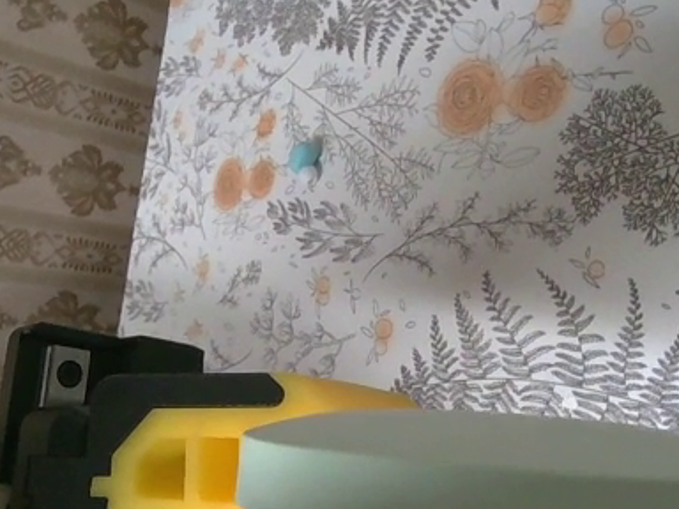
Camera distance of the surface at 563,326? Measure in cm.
30 centimetres
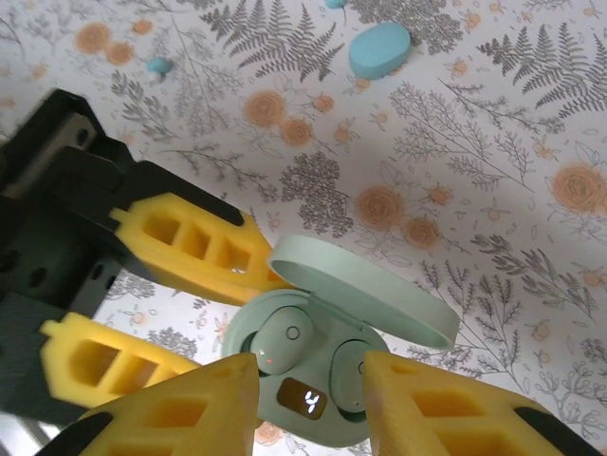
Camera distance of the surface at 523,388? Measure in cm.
28 centimetres
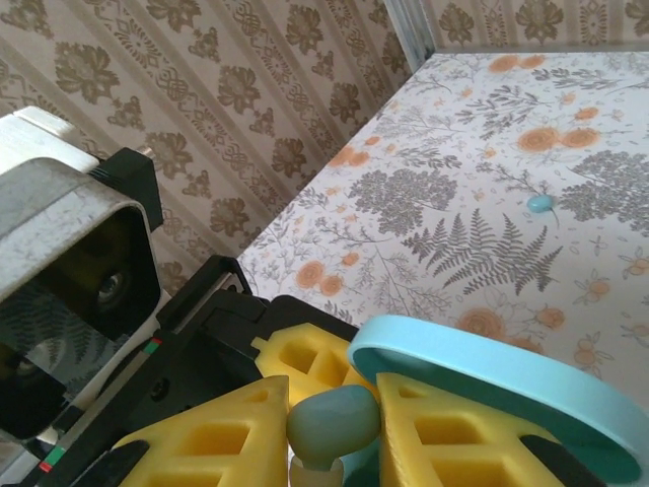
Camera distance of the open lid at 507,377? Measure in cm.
6 centimetres
